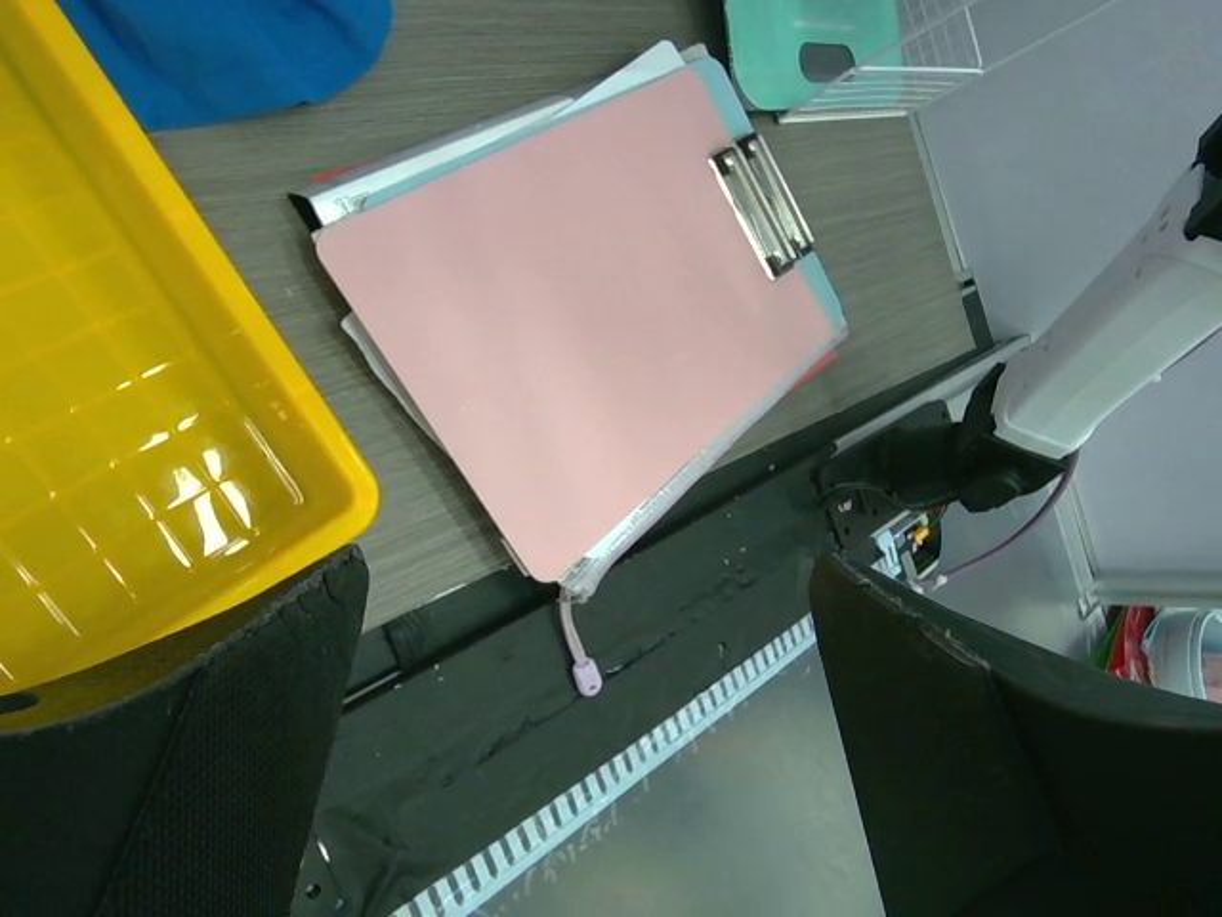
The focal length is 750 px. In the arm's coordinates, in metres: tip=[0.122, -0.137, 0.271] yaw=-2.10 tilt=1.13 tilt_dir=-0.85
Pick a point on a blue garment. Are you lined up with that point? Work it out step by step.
Blue garment: pixel (188, 65)
Spot straight below the gripper: (299, 569)
Gap right in the image: about -0.069 m
Gap up in the image: about 0.224 m
Image right, in the arm's axes = (cos(yaw), sin(yaw)) = (cos(-2.10), sin(-2.10)) = (-0.505, -0.863)
Image up, in the arm's axes = (-sin(yaw), cos(yaw)) = (0.863, -0.505)
Move = gap right * image right + gap up * image up = -0.069 * (-0.505, -0.863) + 0.224 * (0.863, -0.505) = (0.228, -0.054) m
Target = tip + move = (0.122, -0.137) + (0.228, -0.054) = (0.350, -0.191) m
Distance to move = sqrt(0.228^2 + (-0.054)^2) = 0.234 m
Lined up (within 0.02 m)? 0.234 >= 0.02, so no
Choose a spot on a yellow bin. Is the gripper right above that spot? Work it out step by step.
Yellow bin: pixel (180, 469)
Spot straight below the gripper: (299, 569)
Gap right in the image: about -0.055 m
Gap up in the image: about 0.044 m
Image right, in the arm's axes = (cos(yaw), sin(yaw)) = (cos(-2.10), sin(-2.10)) = (-0.505, -0.863)
Image up, in the arm's axes = (-sin(yaw), cos(yaw)) = (0.863, -0.505)
Move = gap right * image right + gap up * image up = -0.055 * (-0.505, -0.863) + 0.044 * (0.863, -0.505) = (0.066, 0.025) m
Target = tip + move = (0.122, -0.137) + (0.066, 0.025) = (0.188, -0.112) m
Distance to move = sqrt(0.066^2 + 0.025^2) = 0.071 m
Lined up (within 0.02 m)? 0.071 >= 0.02, so no
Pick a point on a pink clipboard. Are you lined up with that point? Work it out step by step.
Pink clipboard: pixel (566, 297)
Spot straight below the gripper: (299, 569)
Gap right in the image: about 0.136 m
Gap up in the image: about 0.162 m
Image right, in the arm's axes = (cos(yaw), sin(yaw)) = (cos(-2.10), sin(-2.10)) = (-0.505, -0.863)
Image up, in the arm's axes = (-sin(yaw), cos(yaw)) = (0.863, -0.505)
Move = gap right * image right + gap up * image up = 0.136 * (-0.505, -0.863) + 0.162 * (0.863, -0.505) = (0.071, -0.199) m
Target = tip + move = (0.122, -0.137) + (0.071, -0.199) = (0.193, -0.336) m
Distance to move = sqrt(0.071^2 + (-0.199)^2) = 0.211 m
Lined up (within 0.02 m)? 0.211 >= 0.02, so no
